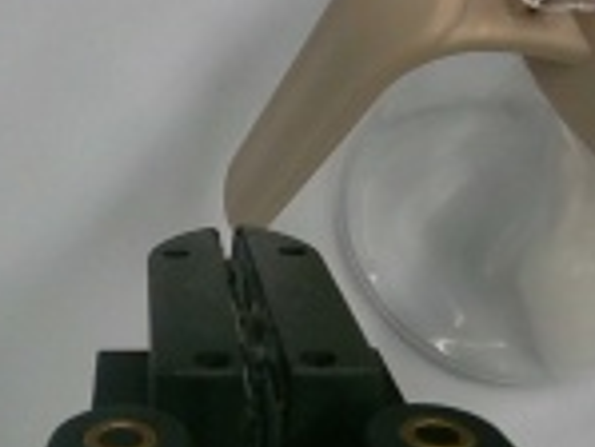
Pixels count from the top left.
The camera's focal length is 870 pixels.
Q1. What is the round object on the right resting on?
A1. It is resting on a pale, whitish surface.

Q2. I'd like the distance from the camera to the tan curved handle seen at [353, 65].
A2. 0.129 m.

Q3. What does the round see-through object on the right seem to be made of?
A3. Clear glass or plastic

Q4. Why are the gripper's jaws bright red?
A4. The gripper's jaws aren't red; they are black.

Q5. Looking at this photo, what's the depth of the spot at [205, 205]?
A5. 0.199 m.

Q6. is the spot at [445, 293] behind the spot at [281, 241] depth-wise
Answer yes or no.
A6. Yes.

